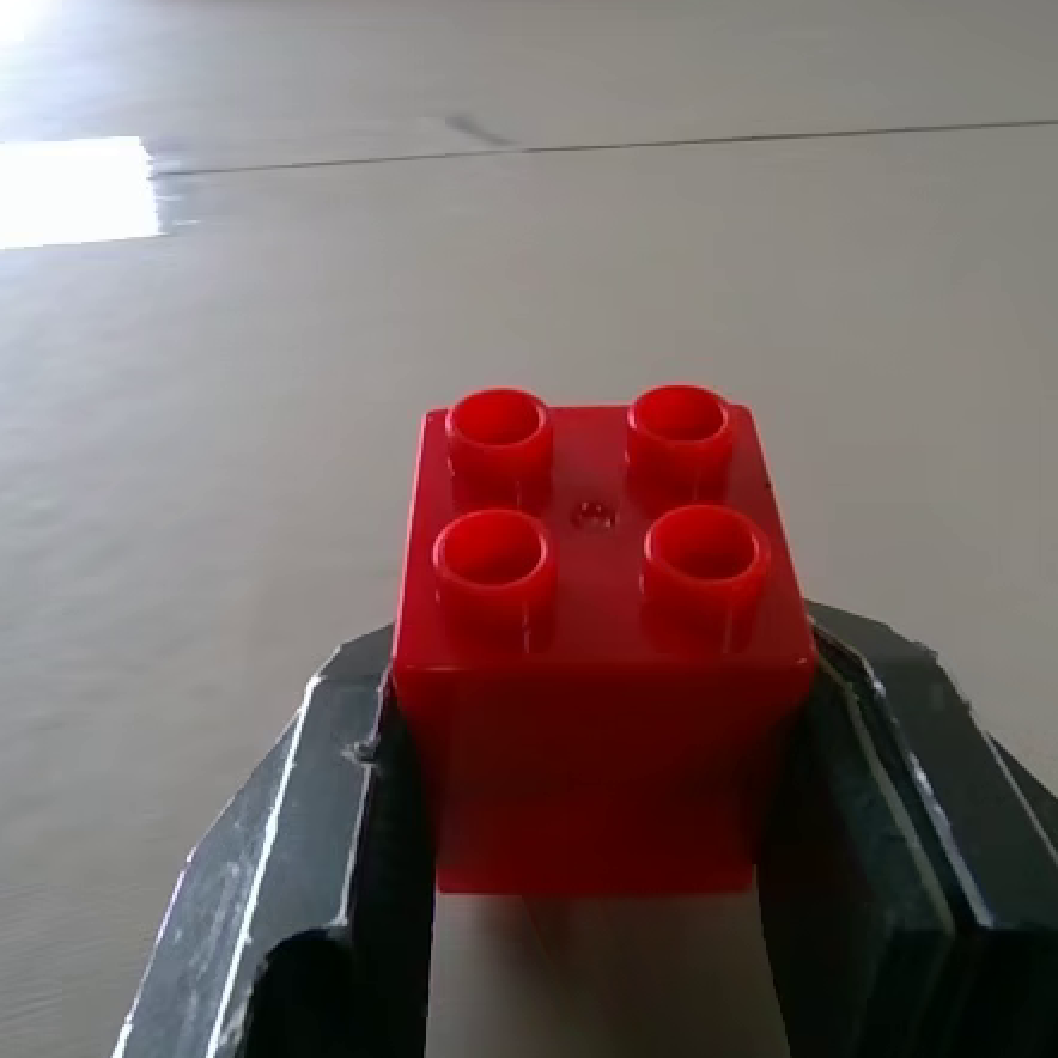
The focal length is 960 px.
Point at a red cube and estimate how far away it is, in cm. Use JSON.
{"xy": [599, 613], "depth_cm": 7.2}
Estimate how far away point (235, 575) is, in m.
0.13
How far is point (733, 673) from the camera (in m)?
0.07
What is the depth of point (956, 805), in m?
0.06
